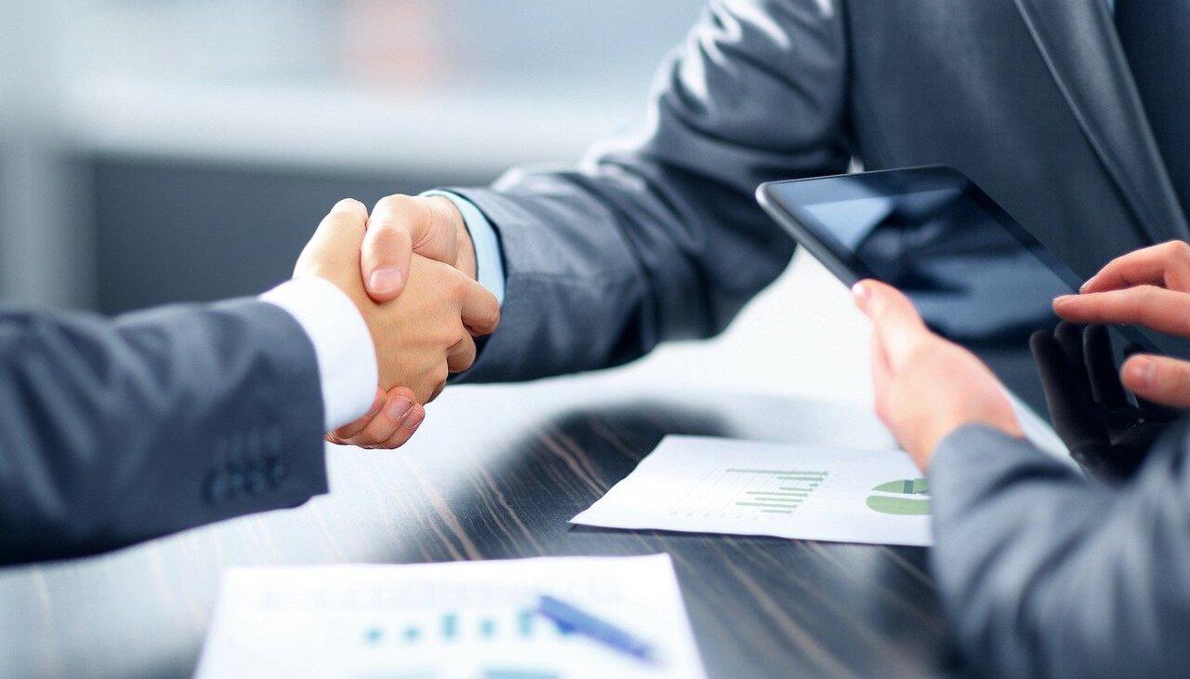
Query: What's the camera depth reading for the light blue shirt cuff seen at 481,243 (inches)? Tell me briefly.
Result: 43.5 inches or so.
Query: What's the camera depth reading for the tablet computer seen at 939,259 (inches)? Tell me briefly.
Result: 35.3 inches or so.
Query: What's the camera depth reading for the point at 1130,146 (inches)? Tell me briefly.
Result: 43.0 inches or so.
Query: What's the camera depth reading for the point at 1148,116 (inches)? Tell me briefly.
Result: 43.9 inches or so.
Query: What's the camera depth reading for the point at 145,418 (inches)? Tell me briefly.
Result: 30.1 inches or so.
